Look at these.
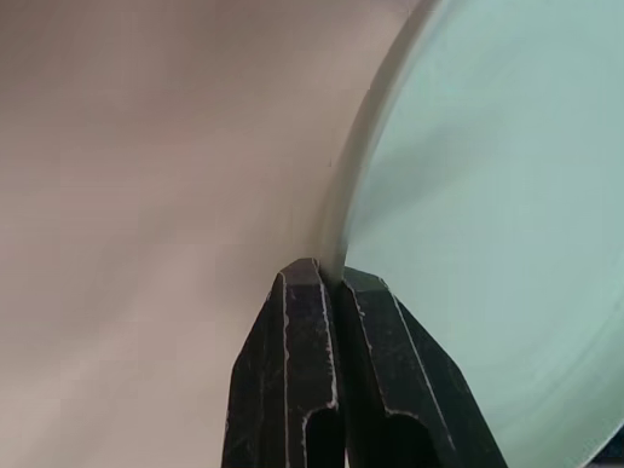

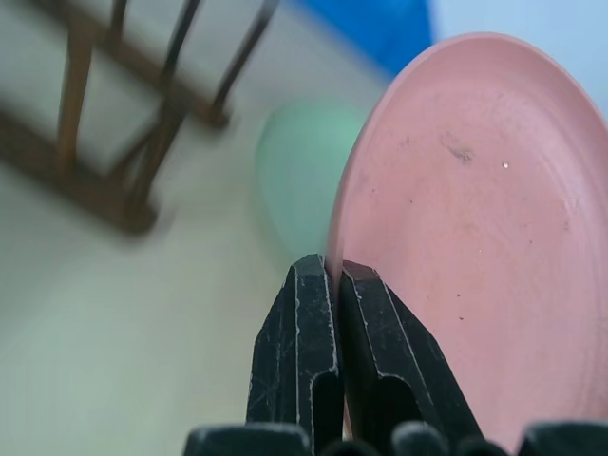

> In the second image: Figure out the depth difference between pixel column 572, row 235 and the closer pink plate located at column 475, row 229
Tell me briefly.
Looks like 3.1 cm.
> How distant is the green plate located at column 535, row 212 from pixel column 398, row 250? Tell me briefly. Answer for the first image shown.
5.6 cm or so.
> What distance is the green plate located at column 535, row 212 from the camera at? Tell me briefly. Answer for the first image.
Roughly 14.7 cm from the viewpoint.
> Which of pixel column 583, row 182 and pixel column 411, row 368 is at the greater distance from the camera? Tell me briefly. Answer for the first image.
Pixel column 583, row 182 is farther.
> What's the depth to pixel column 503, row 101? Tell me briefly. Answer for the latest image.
About 15.8 cm.
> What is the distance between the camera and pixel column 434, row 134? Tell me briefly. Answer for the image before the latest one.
I'd estimate 11.3 cm.
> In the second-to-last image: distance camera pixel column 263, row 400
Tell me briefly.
Close to 6.1 cm.
